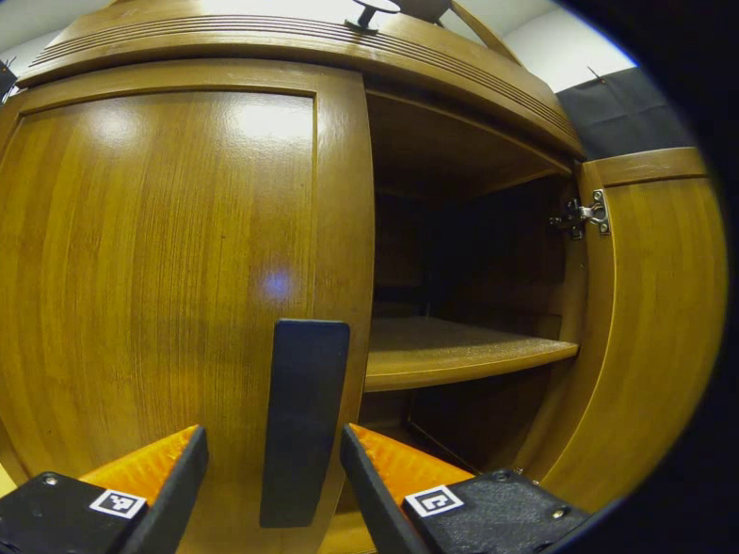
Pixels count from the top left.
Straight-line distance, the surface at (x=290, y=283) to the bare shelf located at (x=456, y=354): 0.168 meters.
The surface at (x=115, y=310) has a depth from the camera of 0.113 meters.
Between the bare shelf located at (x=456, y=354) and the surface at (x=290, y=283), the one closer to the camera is the surface at (x=290, y=283).
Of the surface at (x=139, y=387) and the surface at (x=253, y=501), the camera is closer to the surface at (x=139, y=387).
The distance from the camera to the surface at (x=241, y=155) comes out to 0.135 meters.
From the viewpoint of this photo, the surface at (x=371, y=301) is 0.163 meters away.
